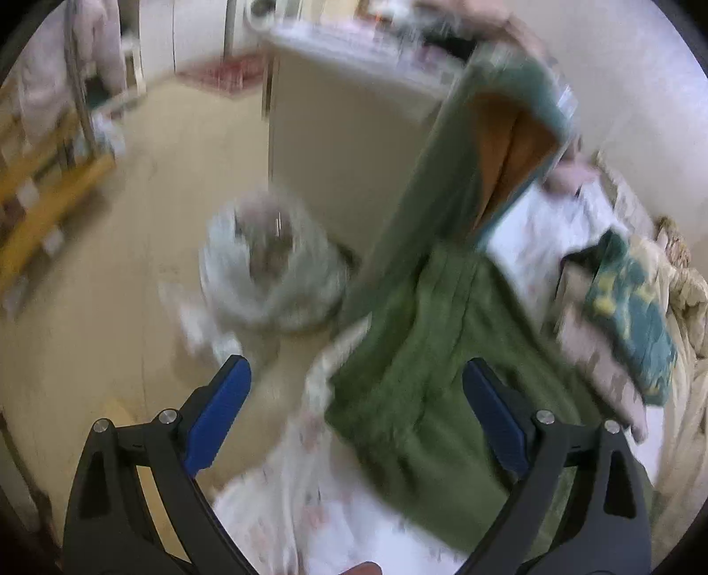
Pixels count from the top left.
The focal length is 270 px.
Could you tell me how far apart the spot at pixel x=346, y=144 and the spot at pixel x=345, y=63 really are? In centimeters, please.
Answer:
15.0
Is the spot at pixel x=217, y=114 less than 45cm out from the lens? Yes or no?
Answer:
No.
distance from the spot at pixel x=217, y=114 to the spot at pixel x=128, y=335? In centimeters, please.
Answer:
109.6
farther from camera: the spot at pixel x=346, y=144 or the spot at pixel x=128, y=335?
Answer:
spot at pixel x=128, y=335
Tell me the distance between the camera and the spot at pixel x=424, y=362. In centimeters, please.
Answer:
18.9
